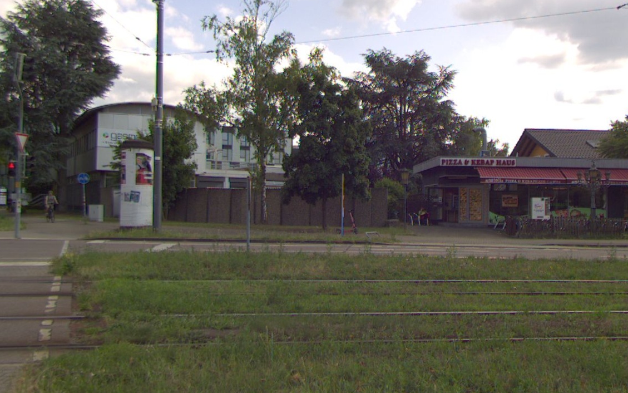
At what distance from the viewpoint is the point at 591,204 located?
3079 cm

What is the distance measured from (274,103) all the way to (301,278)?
76.8 ft

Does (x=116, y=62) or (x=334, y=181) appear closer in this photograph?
(x=334, y=181)

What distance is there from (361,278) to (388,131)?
156ft

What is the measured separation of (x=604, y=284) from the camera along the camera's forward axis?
372 inches

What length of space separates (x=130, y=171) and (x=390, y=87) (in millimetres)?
36275

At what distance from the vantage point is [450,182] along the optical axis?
113ft

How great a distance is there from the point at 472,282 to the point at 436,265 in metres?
1.70

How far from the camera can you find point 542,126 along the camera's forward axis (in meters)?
41.9

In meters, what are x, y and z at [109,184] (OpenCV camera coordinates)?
(-16.00, -0.90, 45.05)

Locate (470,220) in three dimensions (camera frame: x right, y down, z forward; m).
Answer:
(9.26, 1.33, 31.47)

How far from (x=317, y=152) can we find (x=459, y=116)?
39.4m

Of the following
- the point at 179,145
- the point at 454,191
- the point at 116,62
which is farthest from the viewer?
the point at 116,62

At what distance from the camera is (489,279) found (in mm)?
10083

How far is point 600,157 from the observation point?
29.8m

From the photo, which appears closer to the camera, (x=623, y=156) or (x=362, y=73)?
(x=623, y=156)

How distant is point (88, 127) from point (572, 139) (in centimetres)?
4049

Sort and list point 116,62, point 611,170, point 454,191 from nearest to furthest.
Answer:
point 611,170 → point 454,191 → point 116,62

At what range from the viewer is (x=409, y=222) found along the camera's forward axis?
103ft

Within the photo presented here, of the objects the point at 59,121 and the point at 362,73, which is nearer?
the point at 59,121

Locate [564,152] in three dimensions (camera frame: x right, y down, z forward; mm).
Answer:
(17321, -2924, 36224)

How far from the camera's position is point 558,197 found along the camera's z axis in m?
37.4

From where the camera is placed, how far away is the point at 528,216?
26292 mm
